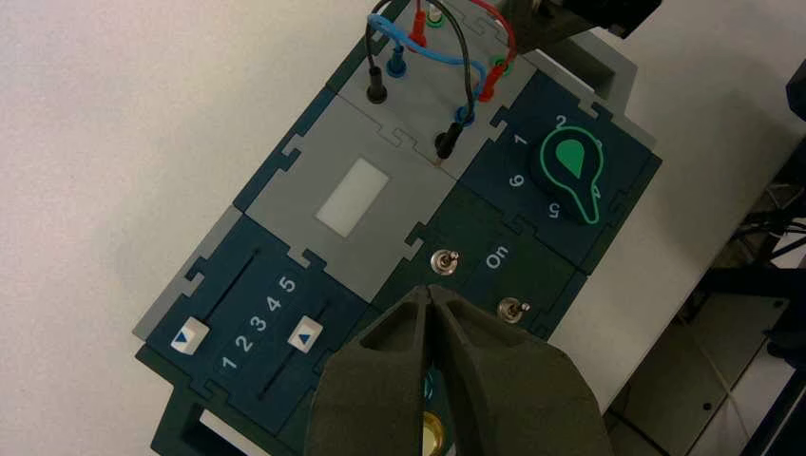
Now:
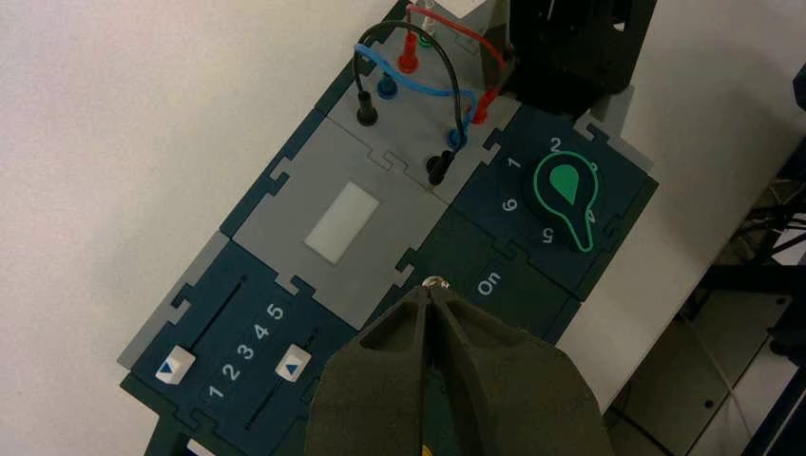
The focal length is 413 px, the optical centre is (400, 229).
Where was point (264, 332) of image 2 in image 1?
[276, 304]
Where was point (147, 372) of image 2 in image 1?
[162, 342]
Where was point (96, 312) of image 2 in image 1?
[107, 291]
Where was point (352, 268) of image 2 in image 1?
[362, 242]
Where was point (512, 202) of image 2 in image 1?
[519, 178]
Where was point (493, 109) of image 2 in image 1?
[500, 87]
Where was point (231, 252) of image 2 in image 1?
[244, 226]
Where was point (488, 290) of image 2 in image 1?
[496, 263]
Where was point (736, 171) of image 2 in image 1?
[737, 154]
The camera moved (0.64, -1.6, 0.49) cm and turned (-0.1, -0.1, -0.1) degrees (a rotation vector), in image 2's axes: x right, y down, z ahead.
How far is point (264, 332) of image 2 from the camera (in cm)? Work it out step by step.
Match in image 1: (276, 304)
Lens distortion: small
Corrected for the turn = (276, 304) rotated by (0.1, 0.1, 0.1) degrees = (277, 303)
Disparity in y = 303 - 332 = -29 px
Pixels from centre = 303 - 229 = 74 px
Depth = (focal length · move down - pixels from centre · move ahead) / disparity = (413 · (-1.6) - 74 · 0.49) / (-29) = (-660.8 - 36.26) / (-29) = -697.06 / (-29) = 24.0 cm
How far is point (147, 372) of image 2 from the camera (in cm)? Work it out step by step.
Match in image 1: (162, 342)
Lens distortion: small
Corrected for the turn = (162, 342) rotated by (0.1, 0.1, 0.1) degrees = (163, 341)
Disparity in y = 341 - 372 = -31 px
Pixels from centre = 341 - 229 = 112 px
Depth = (focal length · move down - pixels from centre · move ahead) / disparity = (413 · (-1.6) - 112 · 0.49) / (-31) = (-660.8 - 54.88) / (-31) = -715.68 / (-31) = 23.1 cm
